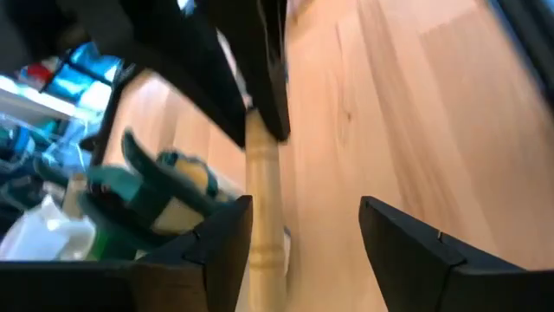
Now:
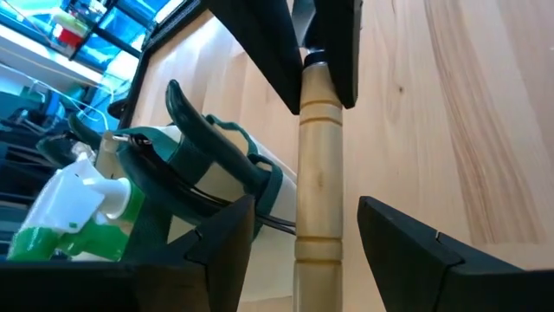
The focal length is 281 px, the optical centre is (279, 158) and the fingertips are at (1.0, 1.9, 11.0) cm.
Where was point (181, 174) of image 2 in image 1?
[140, 213]
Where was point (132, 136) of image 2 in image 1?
[90, 182]
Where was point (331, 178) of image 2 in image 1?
[271, 204]
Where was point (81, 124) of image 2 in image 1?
[47, 165]
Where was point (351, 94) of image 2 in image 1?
[283, 134]
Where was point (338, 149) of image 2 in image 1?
[276, 180]
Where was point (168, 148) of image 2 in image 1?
[132, 187]
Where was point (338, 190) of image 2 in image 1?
[278, 213]
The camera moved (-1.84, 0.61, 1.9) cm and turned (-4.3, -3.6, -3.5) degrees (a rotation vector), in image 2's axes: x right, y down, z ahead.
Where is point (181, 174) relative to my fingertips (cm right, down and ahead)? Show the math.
In image 1: (140, 213)
Lens distortion: small
Corrected for the turn = (140, 213) rotated by (4.3, 3.6, 3.5) degrees = (160, 182)
Disparity in x = 160 - 181 = -21 px
Pixels from centre = 160 - 279 = -119 px
Depth = (focal length * move right - pixels from centre * move ahead) / disparity = (281 * (-1.84) - (-119) * 1.9) / (-21) = (-517.04 - (-226.1)) / (-21) = -290.94 / (-21) = 13.9 cm
Right of the camera = (x - centre x) * depth / focal length = (181 - 279) * 13.9 / 281 = -4.8 cm
Down from the camera = (y - centre y) * depth / focal length = (174 - 158) * 13.9 / 281 = 0.8 cm
Offset = (right, down, depth) - fingertips = (-4.8, 0.8, 13.9) - (1.0, 1.9, 11.0) = (-5.8, -1.1, 2.9) cm
Between the fingers? no
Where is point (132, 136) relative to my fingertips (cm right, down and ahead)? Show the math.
In image 1: (90, 182)
Lens distortion: small
Corrected for the turn = (90, 182) rotated by (4.3, 3.6, 3.5) degrees = (115, 150)
Disparity in x = 115 - 132 = -17 px
Pixels from centre = 115 - 279 = -164 px
Depth = (focal length * move right - pixels from centre * move ahead) / disparity = (281 * (-1.84) - (-164) * 1.9) / (-17) = (-517.04 - (-311.6)) / (-17) = -205.44 / (-17) = 12.1 cm
Right of the camera = (x - centre x) * depth / focal length = (132 - 279) * 12.1 / 281 = -6.3 cm
Down from the camera = (y - centre y) * depth / focal length = (136 - 158) * 12.1 / 281 = -0.9 cm
Offset = (right, down, depth) - fingertips = (-6.3, -0.9, 12.1) - (1.0, 1.9, 11.0) = (-7.3, -2.8, 1.1) cm
Between the fingers? no
